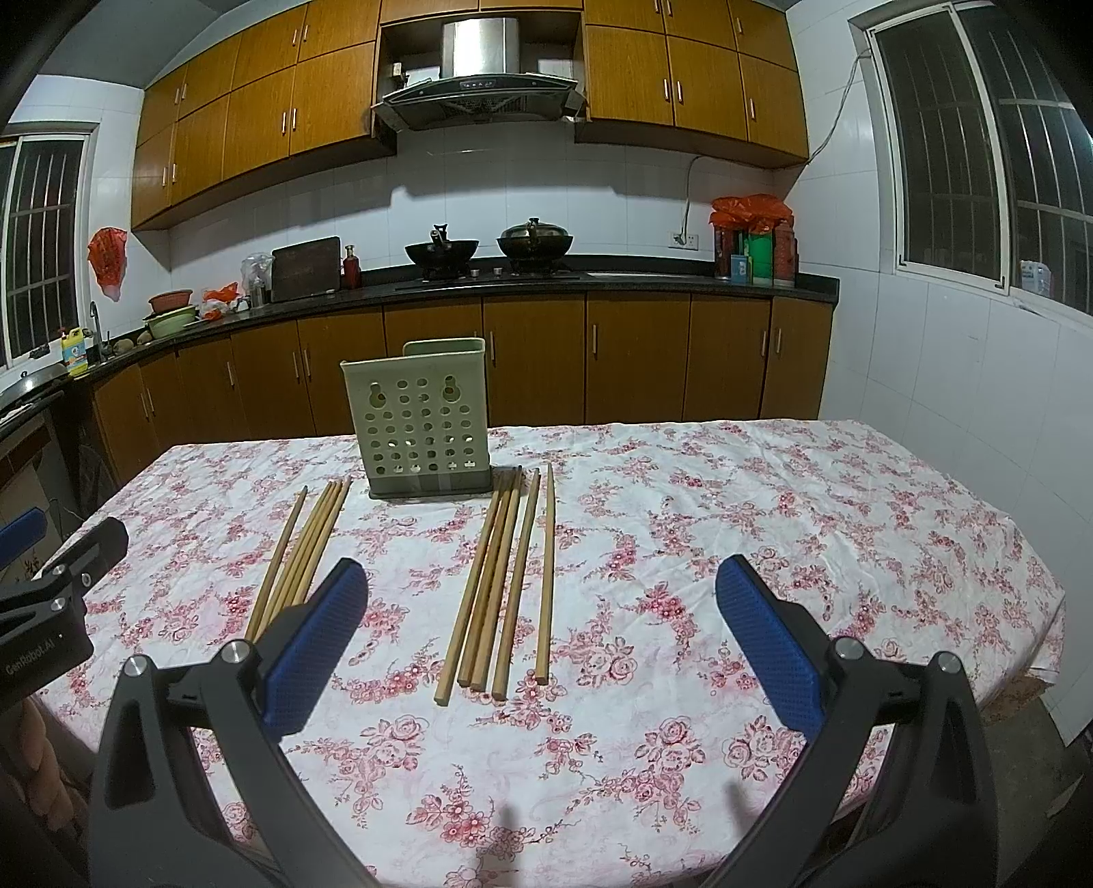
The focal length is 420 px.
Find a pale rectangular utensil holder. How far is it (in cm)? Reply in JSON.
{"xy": [419, 405], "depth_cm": 37.5}
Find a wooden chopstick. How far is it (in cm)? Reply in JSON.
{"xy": [533, 485], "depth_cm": 42.1}
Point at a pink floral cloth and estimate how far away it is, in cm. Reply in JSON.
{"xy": [624, 772], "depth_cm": 16.5}
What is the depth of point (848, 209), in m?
1.267
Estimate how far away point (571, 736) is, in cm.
18.8
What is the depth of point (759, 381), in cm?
166.1
